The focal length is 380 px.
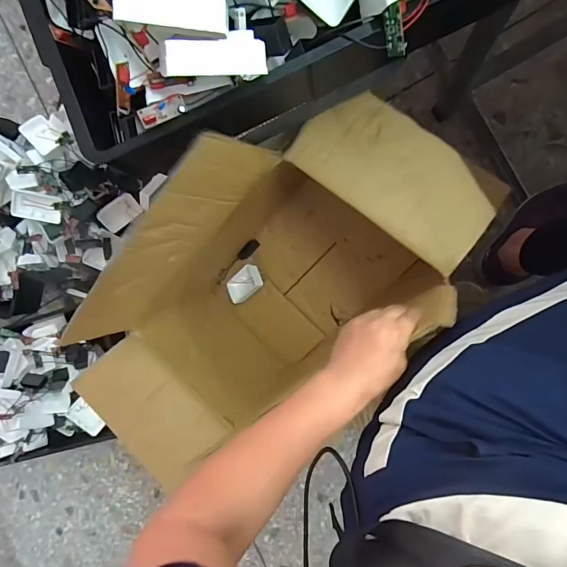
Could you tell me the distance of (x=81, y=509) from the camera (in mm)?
1077

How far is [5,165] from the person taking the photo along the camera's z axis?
2.889 ft

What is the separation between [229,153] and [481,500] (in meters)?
0.416

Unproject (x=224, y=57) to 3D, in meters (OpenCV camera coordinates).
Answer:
(-0.051, -0.195, 0.329)

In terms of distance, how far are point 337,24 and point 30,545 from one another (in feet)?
4.795

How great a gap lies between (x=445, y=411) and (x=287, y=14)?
387 mm

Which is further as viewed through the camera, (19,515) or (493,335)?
(19,515)

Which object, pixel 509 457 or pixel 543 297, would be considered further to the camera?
pixel 543 297

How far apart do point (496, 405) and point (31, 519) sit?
4.374ft

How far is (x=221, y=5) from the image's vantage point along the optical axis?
12.06 inches

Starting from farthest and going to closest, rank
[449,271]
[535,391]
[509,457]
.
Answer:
1. [449,271]
2. [535,391]
3. [509,457]

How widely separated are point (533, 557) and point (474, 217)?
1.174 ft

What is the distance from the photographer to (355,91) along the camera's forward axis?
1.559ft

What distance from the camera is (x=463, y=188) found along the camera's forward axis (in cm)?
47.8

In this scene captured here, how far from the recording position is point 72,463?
1.070 m

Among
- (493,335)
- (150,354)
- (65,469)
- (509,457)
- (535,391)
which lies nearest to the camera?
(509,457)

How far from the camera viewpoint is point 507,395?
0.321m

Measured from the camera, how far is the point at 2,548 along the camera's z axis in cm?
112.9

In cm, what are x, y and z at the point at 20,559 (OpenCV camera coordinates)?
(-75.8, 79.6, 110.6)

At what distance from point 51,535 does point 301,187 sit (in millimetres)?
1192

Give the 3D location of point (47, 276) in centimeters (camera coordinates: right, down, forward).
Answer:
(-66.5, -2.0, 108.0)

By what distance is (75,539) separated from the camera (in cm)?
107.9
